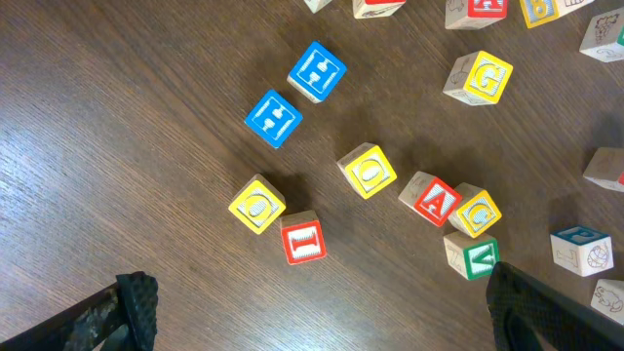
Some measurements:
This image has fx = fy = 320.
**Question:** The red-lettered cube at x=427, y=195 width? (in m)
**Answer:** 0.040 m.

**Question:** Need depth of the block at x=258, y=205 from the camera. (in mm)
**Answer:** 230 mm.

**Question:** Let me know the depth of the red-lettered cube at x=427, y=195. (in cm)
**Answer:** 24.3 cm.

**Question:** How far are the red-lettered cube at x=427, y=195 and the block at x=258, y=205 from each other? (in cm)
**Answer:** 12.8 cm.

